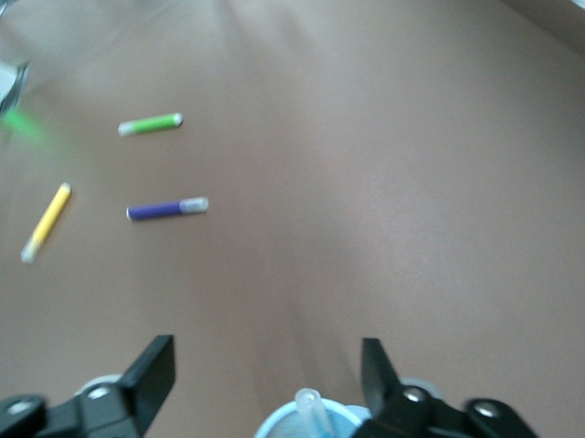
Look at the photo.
- point [315, 67] camera distance: 0.498 meters.
- proximity winner point [345, 92] vs point [462, 294]: Point [462, 294].
- estimated depth of point [368, 112]: 0.424 meters.
- point [485, 353] depth from viewpoint: 0.273 meters.
- point [345, 92] / point [315, 67] distance: 0.077 meters.
- distance from camera to point [23, 344]: 0.477 meters.
